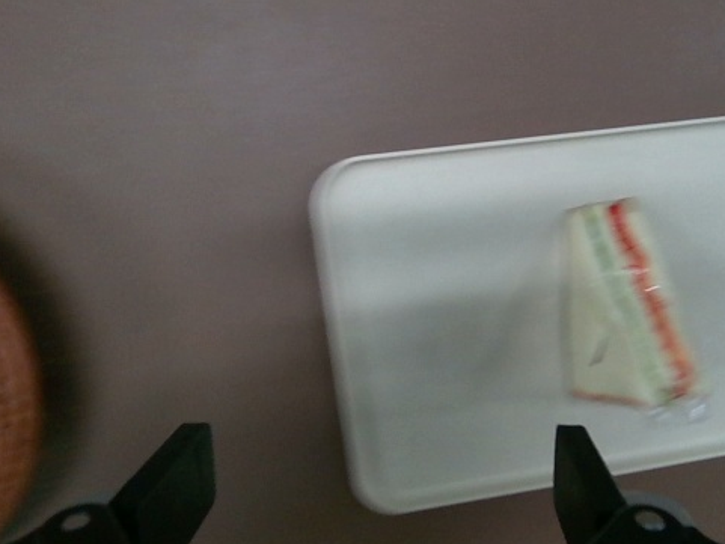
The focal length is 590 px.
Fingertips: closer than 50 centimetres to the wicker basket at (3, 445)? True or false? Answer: True
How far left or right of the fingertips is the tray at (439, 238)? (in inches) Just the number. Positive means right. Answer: 0.7
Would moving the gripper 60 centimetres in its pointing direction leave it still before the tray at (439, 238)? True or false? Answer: False
